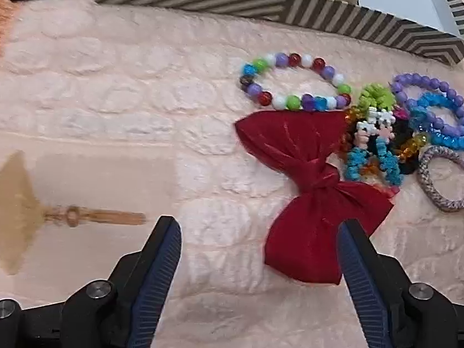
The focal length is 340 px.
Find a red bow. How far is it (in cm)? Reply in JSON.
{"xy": [293, 141], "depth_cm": 19.9}
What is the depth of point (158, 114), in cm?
20.5
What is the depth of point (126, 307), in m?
0.072
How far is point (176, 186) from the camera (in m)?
0.189
